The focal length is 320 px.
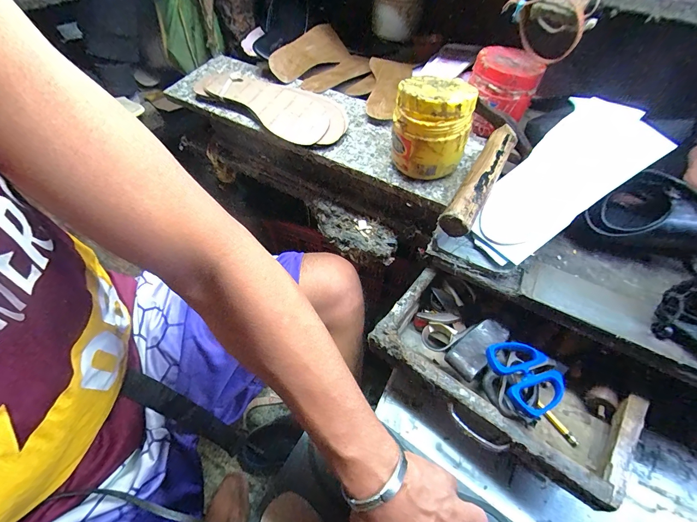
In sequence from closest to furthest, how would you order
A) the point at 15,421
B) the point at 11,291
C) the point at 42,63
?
the point at 42,63 < the point at 11,291 < the point at 15,421

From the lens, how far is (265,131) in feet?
1.706

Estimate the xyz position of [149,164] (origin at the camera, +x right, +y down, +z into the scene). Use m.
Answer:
(-0.133, -0.064, 0.215)

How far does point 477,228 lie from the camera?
15.46 inches

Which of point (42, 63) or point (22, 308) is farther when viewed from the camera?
point (22, 308)

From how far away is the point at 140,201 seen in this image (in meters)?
0.209

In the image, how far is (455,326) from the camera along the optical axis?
1.466 feet

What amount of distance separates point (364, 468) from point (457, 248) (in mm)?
260

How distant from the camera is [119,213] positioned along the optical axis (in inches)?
8.09

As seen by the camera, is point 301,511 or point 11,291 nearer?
point 11,291

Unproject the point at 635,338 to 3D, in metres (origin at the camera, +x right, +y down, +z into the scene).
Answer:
(0.302, 0.082, 0.339)

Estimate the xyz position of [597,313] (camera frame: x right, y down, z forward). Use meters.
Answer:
(0.274, 0.058, 0.355)

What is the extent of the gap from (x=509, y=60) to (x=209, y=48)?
22.58 inches

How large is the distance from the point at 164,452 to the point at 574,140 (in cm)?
73.7

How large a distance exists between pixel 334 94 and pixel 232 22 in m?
0.296

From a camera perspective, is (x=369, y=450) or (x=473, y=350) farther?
(x=473, y=350)

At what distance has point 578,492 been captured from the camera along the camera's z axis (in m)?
0.330

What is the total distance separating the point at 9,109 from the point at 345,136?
0.385 m

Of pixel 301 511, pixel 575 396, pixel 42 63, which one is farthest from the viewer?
pixel 575 396

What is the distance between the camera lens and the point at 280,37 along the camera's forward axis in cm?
63.1

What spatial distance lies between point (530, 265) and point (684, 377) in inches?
7.07

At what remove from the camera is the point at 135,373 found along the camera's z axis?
0.414 metres

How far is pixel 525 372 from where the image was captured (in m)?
0.372
